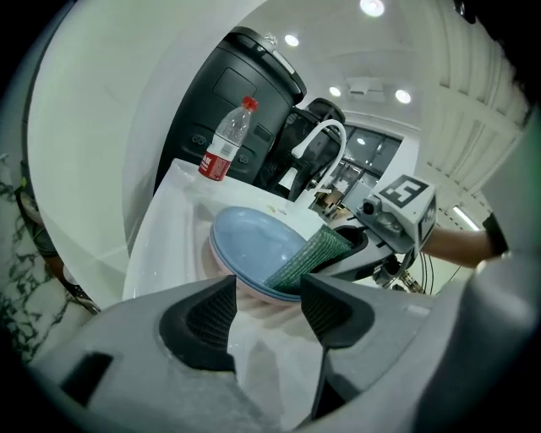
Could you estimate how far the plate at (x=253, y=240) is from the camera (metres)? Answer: 0.264
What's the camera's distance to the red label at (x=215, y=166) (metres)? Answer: 0.251
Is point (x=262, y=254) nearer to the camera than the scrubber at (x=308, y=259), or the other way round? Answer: scrubber at (x=308, y=259)
